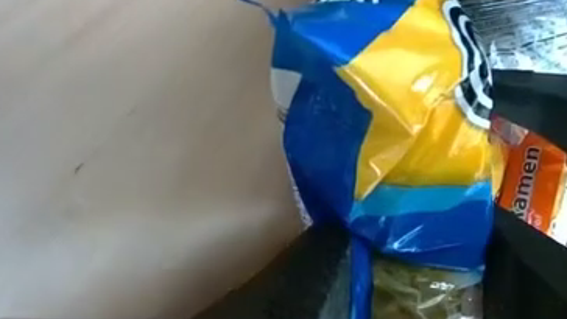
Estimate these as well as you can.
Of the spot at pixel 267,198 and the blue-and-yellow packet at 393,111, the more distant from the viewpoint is the spot at pixel 267,198.
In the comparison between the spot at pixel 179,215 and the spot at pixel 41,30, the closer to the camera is the spot at pixel 41,30.
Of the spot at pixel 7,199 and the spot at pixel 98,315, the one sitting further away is the spot at pixel 98,315.
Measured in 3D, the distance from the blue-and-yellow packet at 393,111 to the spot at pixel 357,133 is 0.3 inches.
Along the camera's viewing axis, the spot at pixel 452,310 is 3.6 inches out.
